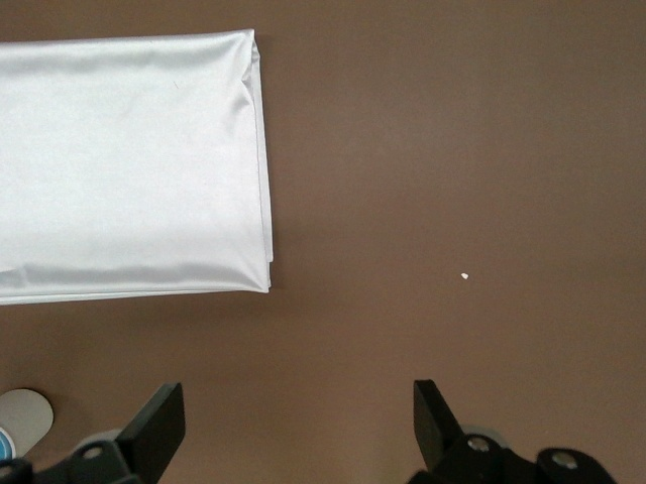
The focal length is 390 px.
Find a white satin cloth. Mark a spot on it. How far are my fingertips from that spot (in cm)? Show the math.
Where the fingertips would meet: at (299, 385), depth: about 16.4 cm
White satin cloth: at (135, 184), depth: about 53.7 cm
Ahead = object depth - fingertip depth = 53.7 - 16.4 = 37.3 cm
Right of the fingertips: about -25.1 cm
Down from the fingertips: about -14.2 cm
Distance = sqrt(ahead^2 + right^2 + down^2) = sqrt(37.3^2 + (-25.1)^2 + (-14.2)^2) = 47.1 cm
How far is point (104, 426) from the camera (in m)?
0.60
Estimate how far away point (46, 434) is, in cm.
60.8
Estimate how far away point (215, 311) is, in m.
0.57
